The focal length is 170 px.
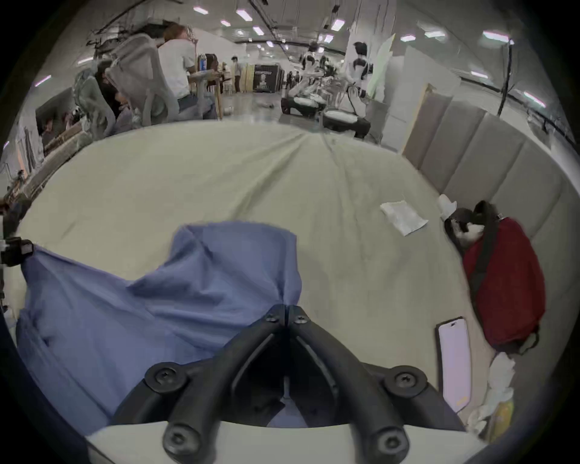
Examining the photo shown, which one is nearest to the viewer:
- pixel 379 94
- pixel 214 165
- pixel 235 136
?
pixel 214 165

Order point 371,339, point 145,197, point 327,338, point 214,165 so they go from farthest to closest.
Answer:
point 214,165 > point 145,197 > point 371,339 > point 327,338

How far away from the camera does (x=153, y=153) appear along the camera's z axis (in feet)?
1.183

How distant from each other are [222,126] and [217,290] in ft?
2.033

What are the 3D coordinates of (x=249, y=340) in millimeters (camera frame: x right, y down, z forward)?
(-18, 50, 68)

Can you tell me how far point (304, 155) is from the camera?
416 mm

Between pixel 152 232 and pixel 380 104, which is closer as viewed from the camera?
pixel 152 232

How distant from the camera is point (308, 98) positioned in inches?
106.49

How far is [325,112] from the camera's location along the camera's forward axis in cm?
213.4

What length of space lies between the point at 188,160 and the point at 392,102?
2831 mm

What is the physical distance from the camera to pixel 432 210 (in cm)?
35.0

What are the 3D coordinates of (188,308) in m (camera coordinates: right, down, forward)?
(-0.098, 0.074, 0.137)

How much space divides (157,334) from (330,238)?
244mm

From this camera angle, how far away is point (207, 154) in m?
0.365

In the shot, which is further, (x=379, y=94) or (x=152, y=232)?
(x=379, y=94)

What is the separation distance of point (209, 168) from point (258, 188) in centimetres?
12.9

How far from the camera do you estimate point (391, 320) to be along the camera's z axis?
0.565 ft

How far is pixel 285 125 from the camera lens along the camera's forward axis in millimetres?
599

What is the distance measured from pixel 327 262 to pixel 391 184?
0.327 metres

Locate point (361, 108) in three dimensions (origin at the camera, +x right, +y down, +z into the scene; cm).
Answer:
(104.7, -182.6, 197.1)

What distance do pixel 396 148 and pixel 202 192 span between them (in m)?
2.966

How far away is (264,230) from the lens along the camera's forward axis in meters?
0.190

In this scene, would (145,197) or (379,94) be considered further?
(379,94)
